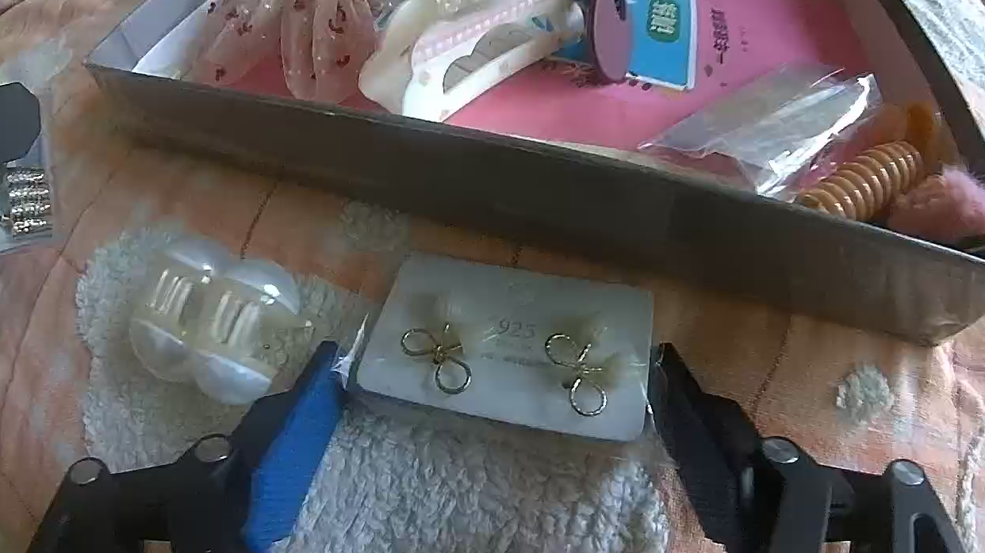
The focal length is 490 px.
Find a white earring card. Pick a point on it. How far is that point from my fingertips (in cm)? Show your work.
Where the fingertips would meet: pixel (500, 361), depth ≈ 12.9 cm
White earring card: pixel (502, 314), depth ≈ 10.8 cm
Ahead = object depth - fingertip depth = 10.8 - 12.9 = -2.1 cm
Right of the fingertips ≈ 0.0 cm
Down from the fingertips ≈ -1.7 cm
Distance = √(ahead² + right² + down²) = √((-2.1)² + 0.0² + (-1.7)²) = 2.7 cm
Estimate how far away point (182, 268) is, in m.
0.095
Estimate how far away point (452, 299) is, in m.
0.110
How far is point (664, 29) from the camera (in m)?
0.169
